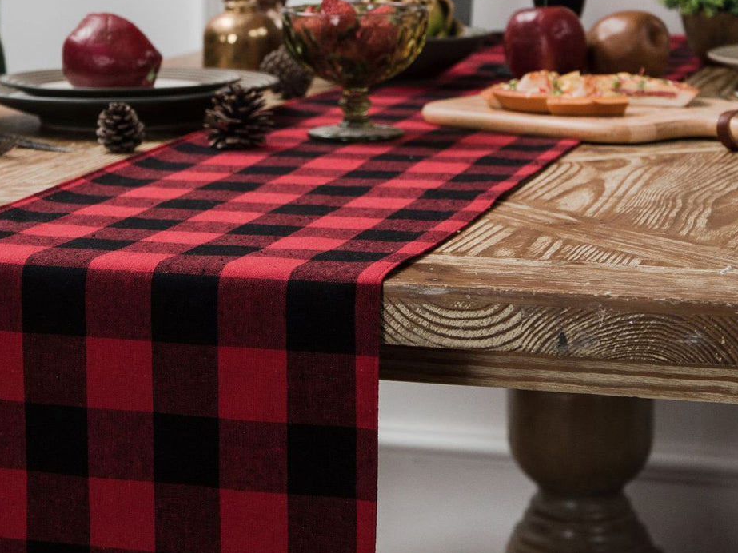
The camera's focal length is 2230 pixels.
I'm wondering whether the glass footed bowl is less wide than 0.09 meters. Return a boolean.
Answer:
False
Could you estimate how far the dark ceramic plate @ (90, 105) is from the camera?
Answer:
1.9 meters.
Looking at this photo, what's the depth of the glass footed bowl?
Answer:
1.9 meters.
